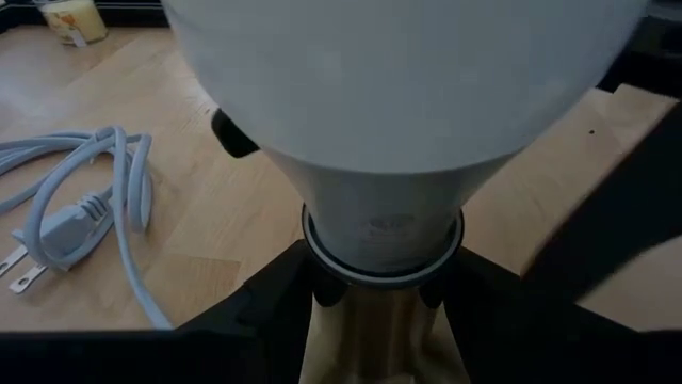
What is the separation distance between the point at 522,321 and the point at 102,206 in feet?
0.646

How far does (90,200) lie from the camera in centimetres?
17.4

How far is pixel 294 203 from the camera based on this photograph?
19.5cm

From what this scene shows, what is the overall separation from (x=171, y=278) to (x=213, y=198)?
0.173 feet

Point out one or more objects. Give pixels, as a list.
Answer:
- socket post (384, 320)

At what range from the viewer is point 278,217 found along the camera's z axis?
18.8 centimetres

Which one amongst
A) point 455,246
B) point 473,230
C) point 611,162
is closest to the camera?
point 455,246

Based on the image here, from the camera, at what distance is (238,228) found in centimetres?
18.3

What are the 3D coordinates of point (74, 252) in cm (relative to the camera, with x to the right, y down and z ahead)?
(-12.9, 2.7, 16.3)

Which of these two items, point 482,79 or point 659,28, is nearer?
point 482,79

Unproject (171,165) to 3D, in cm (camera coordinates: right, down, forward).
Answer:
(-11.1, -1.9, 22.0)

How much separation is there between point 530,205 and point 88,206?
0.763 ft

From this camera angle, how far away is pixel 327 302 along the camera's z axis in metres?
0.100

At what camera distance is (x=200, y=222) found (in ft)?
0.611

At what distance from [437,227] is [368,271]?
0.075 ft

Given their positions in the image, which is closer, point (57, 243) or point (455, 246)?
point (455, 246)

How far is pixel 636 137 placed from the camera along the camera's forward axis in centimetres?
23.3

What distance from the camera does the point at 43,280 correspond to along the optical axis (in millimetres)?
163
